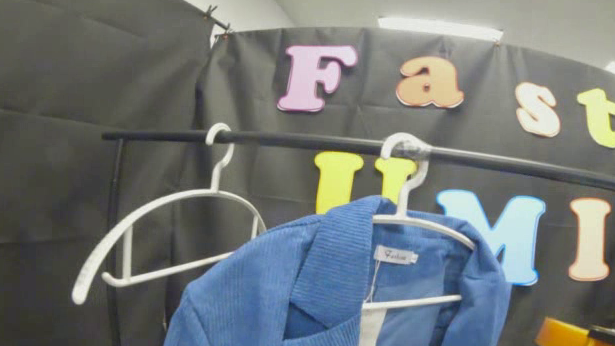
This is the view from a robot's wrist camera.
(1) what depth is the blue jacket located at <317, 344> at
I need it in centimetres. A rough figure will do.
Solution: Around 26 centimetres.
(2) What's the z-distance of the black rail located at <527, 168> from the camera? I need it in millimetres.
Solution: Around 296 millimetres.
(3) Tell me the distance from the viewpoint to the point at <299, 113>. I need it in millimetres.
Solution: Around 1271 millimetres.
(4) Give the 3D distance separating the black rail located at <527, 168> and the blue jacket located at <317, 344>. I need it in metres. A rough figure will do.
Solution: Around 0.31 metres.
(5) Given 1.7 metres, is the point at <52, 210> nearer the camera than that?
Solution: Yes.
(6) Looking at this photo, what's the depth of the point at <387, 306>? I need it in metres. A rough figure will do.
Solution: Around 0.33 metres.
